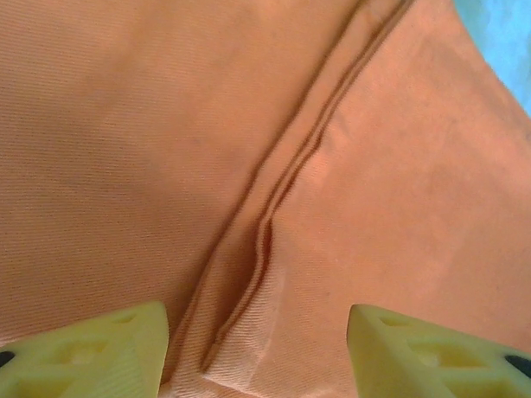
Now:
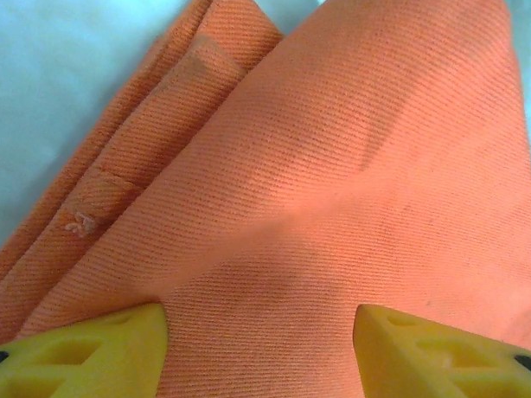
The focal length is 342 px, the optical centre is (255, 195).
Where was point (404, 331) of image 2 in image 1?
on the gripper
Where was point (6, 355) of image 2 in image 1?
on the gripper
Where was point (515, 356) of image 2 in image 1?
on the gripper
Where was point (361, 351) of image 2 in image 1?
on the gripper
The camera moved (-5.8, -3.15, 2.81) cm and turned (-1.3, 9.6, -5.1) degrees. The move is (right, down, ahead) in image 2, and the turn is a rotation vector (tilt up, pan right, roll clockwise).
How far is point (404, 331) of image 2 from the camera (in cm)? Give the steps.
Match in image 1: it moves with the camera, so can't triangulate
Estimated depth ≈ 7.4 cm
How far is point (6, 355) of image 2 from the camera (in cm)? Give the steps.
Match in image 1: it moves with the camera, so can't triangulate
Estimated depth ≈ 6.5 cm
